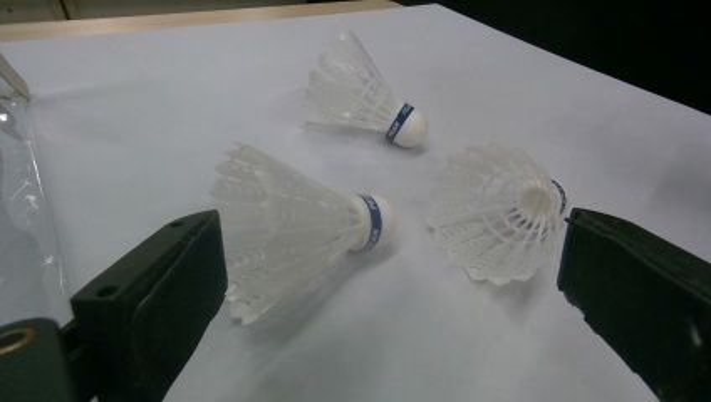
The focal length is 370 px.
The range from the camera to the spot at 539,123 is 30.6 cm.
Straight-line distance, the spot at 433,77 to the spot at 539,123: 10.3 cm.
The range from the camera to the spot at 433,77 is 34.3 cm.
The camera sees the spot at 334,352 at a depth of 13.9 cm.
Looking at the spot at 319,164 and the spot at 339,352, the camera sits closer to the spot at 339,352.
